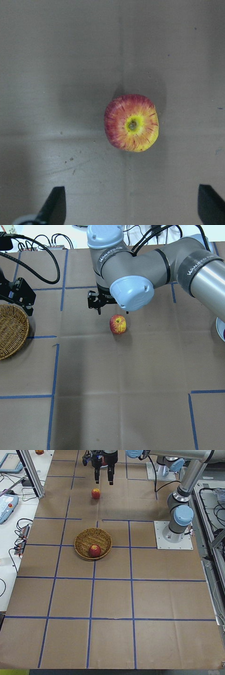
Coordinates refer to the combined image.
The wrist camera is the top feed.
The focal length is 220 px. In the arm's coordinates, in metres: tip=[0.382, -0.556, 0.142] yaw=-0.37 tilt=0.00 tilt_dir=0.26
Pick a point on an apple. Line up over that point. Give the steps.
Apple: pixel (131, 123)
Where the gripper would land: (123, 145)
Gap right in the picture ≈ 0.007 m
Gap up in the picture ≈ 0.039 m
Picture right, in the arm's axes = (cos(yaw), sin(yaw)) = (cos(-0.37), sin(-0.37)) = (0.932, -0.362)
Picture up, in the arm's axes = (-sin(yaw), cos(yaw)) = (0.362, 0.932)
Move = gap right × picture right + gap up × picture up = 0.007 × (0.932, -0.362) + 0.039 × (0.362, 0.932) = (0.021, 0.034) m
New position = tip + move = (0.382, -0.556) + (0.021, 0.034) = (0.403, -0.522) m
Distance to move = √(0.021² + 0.034²) = 0.040 m
Lined up before the move (within 0.02 m)? 0.040 ≥ 0.02, so no
